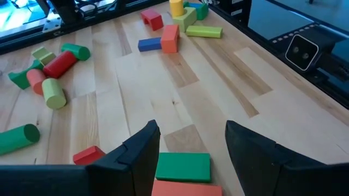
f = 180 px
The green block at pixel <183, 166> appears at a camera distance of 19.6 cm.
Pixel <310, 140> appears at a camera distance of 20.5 cm.
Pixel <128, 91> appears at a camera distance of 31.0 cm.
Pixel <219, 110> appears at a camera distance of 25.4 cm.
